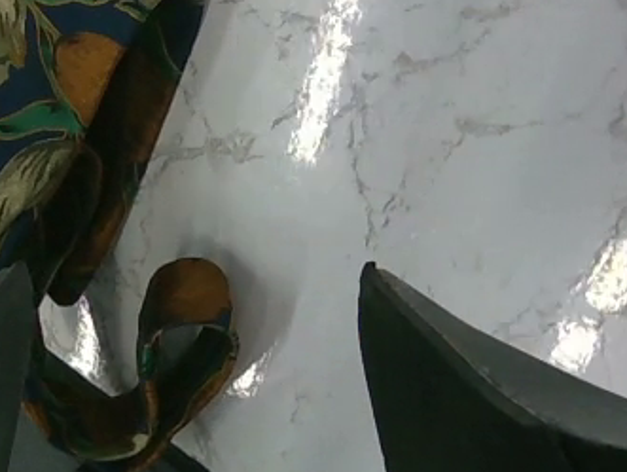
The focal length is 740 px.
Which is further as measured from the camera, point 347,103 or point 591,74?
point 347,103

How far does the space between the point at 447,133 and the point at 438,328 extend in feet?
0.431

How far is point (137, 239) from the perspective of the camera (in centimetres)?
31.8

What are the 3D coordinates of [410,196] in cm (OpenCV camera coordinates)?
(3.1, -1.3, 24.8)

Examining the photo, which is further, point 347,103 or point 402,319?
point 347,103

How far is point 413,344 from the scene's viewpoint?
0.114 m

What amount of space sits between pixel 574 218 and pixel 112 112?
16.8 cm

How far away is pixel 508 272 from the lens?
0.794 ft

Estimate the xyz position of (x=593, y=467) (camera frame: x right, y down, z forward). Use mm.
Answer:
(23, 19, 66)

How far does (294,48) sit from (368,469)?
0.537 ft

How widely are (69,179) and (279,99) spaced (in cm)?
9.0

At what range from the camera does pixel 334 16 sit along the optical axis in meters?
0.238

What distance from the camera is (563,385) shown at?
9.5cm

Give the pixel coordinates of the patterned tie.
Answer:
[55, 91]

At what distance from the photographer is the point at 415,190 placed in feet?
0.810

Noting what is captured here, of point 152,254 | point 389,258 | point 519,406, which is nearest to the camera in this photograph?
point 519,406

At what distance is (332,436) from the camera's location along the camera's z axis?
0.303 metres

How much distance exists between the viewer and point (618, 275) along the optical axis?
0.226m
